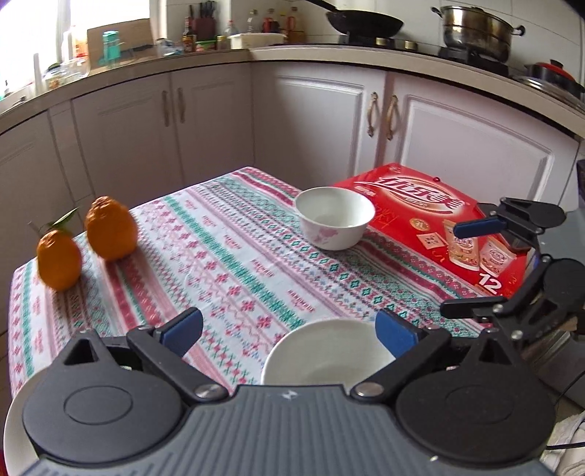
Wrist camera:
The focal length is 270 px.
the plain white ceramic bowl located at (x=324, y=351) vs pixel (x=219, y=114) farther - Pixel (x=219, y=114)
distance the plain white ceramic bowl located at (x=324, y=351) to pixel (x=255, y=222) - 10.6 inches
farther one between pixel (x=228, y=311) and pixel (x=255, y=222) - Pixel (x=255, y=222)
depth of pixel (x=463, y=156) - 24.1 inches
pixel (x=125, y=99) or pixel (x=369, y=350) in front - Pixel (x=369, y=350)
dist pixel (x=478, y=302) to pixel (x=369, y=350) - 3.5 inches
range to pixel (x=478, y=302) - 6.2 inches
